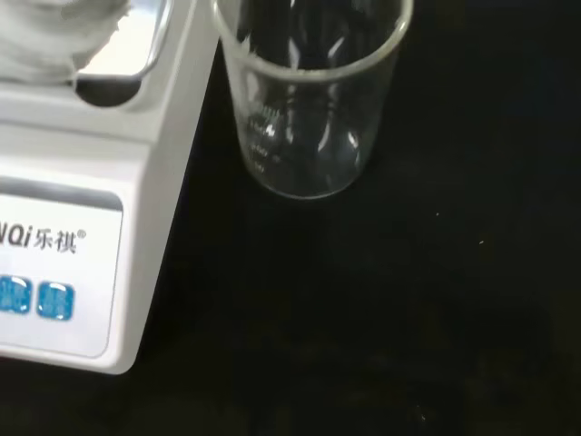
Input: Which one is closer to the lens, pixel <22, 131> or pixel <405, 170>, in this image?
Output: pixel <22, 131>
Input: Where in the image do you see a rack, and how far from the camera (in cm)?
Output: not in frame
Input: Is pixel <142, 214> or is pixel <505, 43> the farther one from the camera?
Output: pixel <505, 43>
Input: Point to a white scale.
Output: <73, 210>
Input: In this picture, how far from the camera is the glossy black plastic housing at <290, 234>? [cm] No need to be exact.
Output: not in frame
